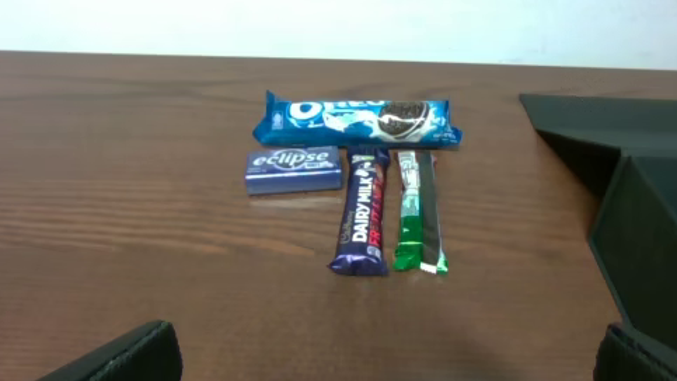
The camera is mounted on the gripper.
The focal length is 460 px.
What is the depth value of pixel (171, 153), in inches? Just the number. 17.6
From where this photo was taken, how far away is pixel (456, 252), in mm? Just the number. 330
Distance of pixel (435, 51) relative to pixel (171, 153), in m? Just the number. 0.371
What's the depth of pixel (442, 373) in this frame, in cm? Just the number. 25.8
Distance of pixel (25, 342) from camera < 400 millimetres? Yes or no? yes
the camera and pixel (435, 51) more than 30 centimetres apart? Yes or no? yes
